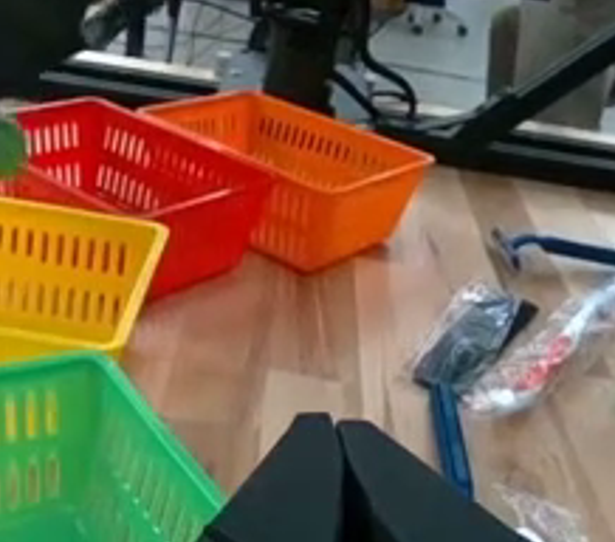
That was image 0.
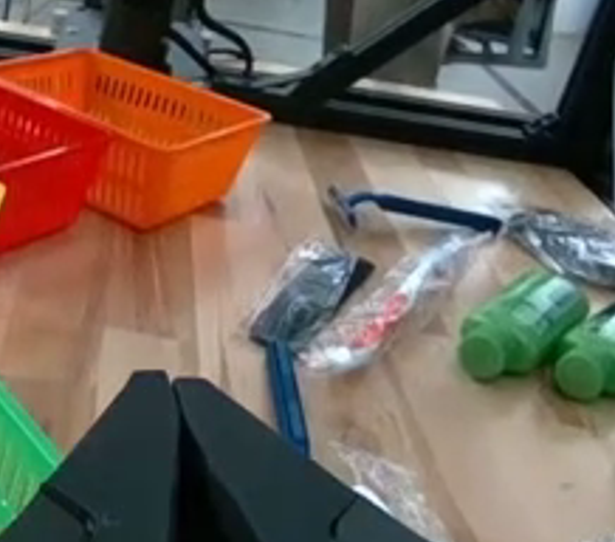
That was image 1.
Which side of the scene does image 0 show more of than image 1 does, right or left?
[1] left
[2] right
1
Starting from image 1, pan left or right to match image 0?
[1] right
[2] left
2
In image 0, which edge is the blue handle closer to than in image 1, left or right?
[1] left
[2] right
2
